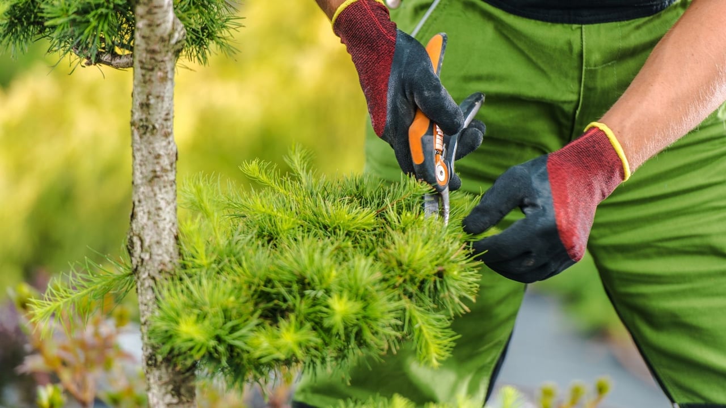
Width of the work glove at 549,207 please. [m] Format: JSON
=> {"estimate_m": 0.112}
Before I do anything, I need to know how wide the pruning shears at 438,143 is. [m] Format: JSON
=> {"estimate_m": 0.050}
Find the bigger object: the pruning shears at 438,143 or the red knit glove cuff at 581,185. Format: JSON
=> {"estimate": "pruning shears"}
